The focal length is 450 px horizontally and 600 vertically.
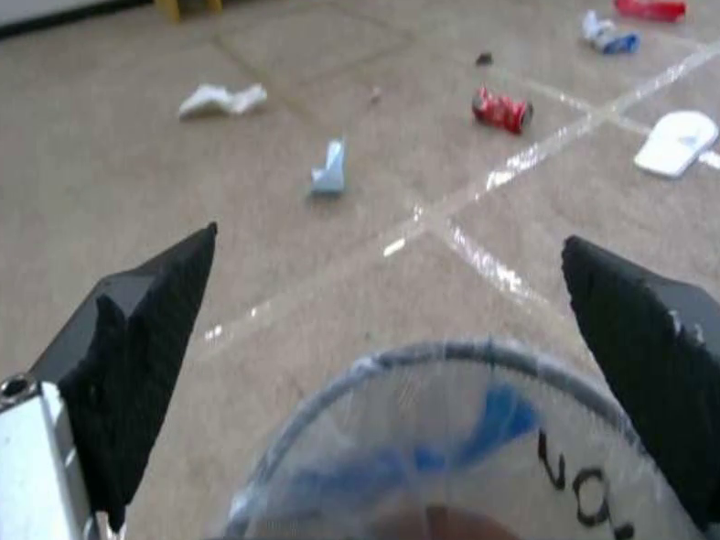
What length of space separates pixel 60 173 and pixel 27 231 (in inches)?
7.98

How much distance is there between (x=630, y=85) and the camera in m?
1.149

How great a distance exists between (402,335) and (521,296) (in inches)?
7.49

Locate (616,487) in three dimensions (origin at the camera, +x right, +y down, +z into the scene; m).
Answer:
(0.128, 0.081, 0.226)

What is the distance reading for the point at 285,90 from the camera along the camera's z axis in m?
1.297

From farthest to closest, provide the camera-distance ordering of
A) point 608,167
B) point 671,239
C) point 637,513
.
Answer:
point 608,167, point 671,239, point 637,513

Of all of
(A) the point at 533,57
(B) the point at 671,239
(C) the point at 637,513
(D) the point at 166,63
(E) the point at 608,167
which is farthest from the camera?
(D) the point at 166,63

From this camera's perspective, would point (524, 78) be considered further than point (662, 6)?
No

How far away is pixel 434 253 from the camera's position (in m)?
0.761

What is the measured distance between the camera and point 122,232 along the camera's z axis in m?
0.867

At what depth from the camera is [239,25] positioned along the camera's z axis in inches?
70.78

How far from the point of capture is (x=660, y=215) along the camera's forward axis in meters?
0.786

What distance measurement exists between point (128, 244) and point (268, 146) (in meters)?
0.365

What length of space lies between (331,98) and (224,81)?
38.6cm

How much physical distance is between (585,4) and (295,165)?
4.277 ft

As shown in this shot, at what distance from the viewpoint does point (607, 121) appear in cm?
103.0

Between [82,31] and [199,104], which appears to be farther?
[82,31]

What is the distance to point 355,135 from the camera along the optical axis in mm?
1076

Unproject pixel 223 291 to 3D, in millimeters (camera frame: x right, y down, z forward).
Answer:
(-224, 27, 735)

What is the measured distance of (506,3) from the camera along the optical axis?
1.738 m

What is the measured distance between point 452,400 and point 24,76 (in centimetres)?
190.3

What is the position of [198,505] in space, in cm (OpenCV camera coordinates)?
(-18.1, 19.7, 50.2)

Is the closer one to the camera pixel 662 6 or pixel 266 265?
pixel 266 265
